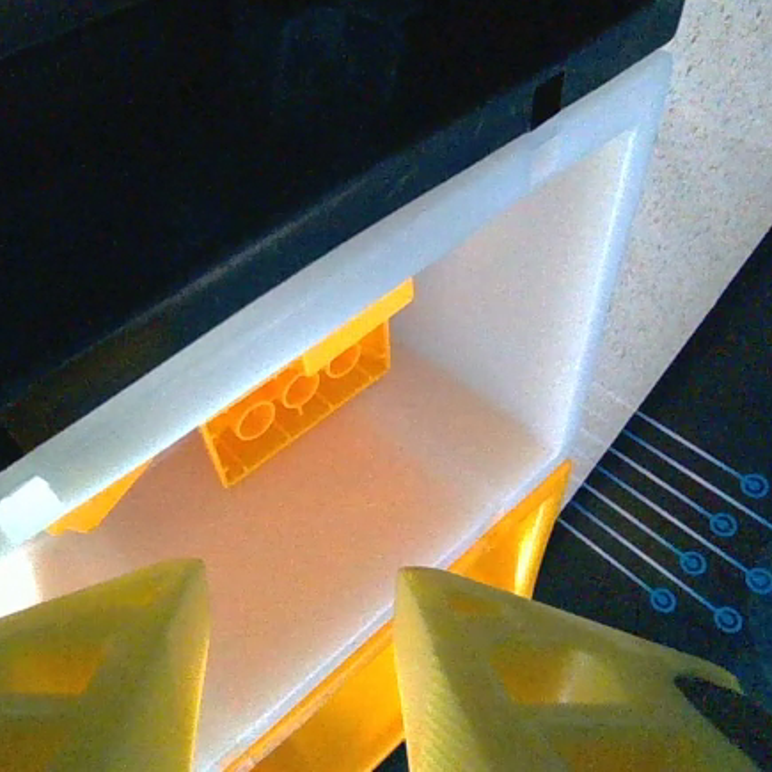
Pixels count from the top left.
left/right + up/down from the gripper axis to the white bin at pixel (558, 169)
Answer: 41 millimetres right, then 48 millimetres up
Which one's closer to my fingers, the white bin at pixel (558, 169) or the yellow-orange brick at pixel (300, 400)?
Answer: The white bin
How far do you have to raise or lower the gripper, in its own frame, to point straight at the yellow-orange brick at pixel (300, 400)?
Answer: 27 millimetres down
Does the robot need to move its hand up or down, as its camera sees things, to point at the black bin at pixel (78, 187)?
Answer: Up
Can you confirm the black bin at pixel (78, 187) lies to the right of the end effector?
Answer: No
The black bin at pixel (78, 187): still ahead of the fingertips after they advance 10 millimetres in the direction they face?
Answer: Yes
